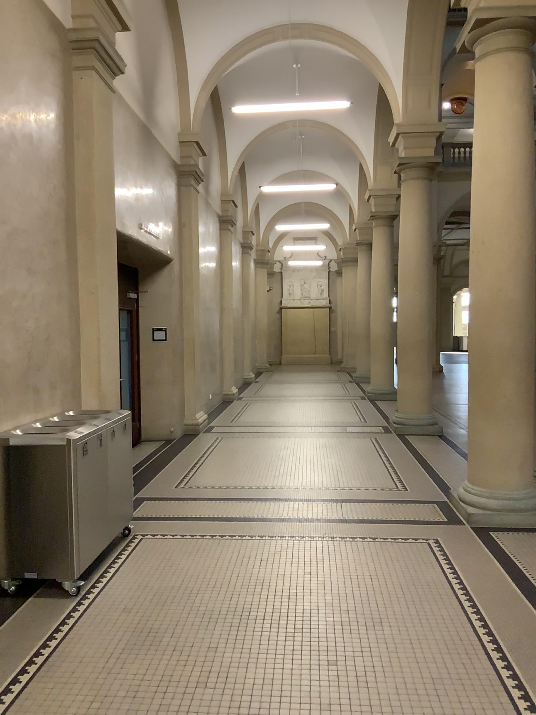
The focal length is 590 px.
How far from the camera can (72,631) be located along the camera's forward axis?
3.25 metres

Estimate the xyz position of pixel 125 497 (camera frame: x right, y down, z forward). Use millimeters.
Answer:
(-1073, 1120, 4512)

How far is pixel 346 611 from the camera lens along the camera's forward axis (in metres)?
3.42

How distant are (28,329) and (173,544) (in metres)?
1.92

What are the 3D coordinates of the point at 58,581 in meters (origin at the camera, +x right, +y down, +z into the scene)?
(-1.32, 1.47, 3.77)

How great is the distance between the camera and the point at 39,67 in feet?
14.4

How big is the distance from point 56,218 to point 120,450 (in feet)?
6.52

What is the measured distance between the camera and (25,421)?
424 cm

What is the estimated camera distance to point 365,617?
3355 millimetres

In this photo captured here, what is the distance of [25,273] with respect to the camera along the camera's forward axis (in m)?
4.24

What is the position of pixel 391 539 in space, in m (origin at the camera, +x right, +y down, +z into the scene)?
(0.95, 1.44, 4.53)

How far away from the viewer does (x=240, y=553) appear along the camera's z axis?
432cm

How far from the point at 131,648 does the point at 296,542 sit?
1.72 m

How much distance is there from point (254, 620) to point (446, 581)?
1.30 m

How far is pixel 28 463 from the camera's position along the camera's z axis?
3721 mm

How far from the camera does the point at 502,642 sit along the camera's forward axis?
3068 mm
